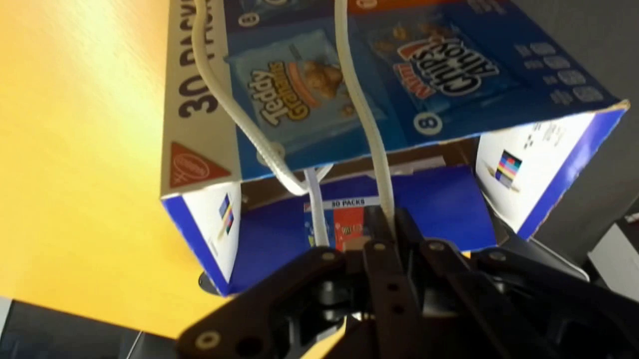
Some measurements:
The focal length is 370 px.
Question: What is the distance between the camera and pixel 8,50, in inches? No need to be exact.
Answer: 13 inches

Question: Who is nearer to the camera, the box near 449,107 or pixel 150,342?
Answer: The box near 449,107

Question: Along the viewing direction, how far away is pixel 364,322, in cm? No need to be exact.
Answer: 9 centimetres

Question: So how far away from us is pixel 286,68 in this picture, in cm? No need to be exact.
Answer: 21 centimetres

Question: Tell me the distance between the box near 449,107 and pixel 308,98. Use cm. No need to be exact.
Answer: 7 centimetres

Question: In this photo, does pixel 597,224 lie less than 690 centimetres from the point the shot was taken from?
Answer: Yep

